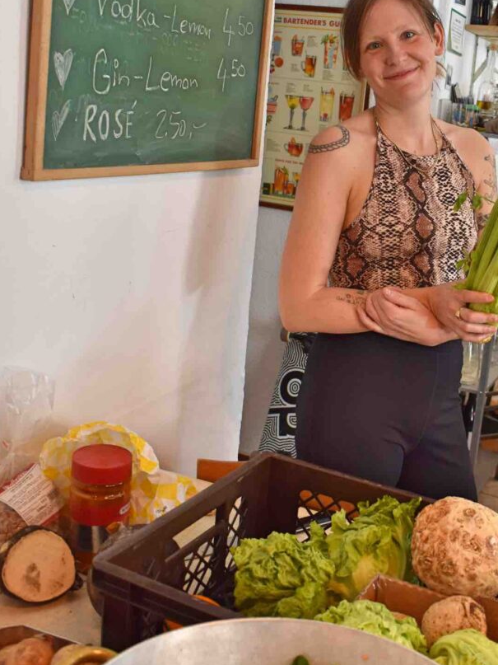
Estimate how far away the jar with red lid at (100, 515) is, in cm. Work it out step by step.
Edge pixels: (95, 444), (86, 572)
Physical span: about 20.9 cm
Span in pixels = sqrt((95 - 86)^2 + (572 - 444)^2) = 128 px
Focal length: about 880 px
Distance from the camera = focal length * physical span / span in pixels = 880 * 20.9 / 128 = 143.7 cm
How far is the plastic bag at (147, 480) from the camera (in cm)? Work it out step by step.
Edge pixels: (44, 445), (189, 499)
Physical span: about 28.9 cm
Span in pixels = sqrt((189 - 44)^2 + (499 - 445)^2) = 155 px
Distance from the camera = focal length * physical span / span in pixels = 880 * 28.9 / 155 = 164.1 cm
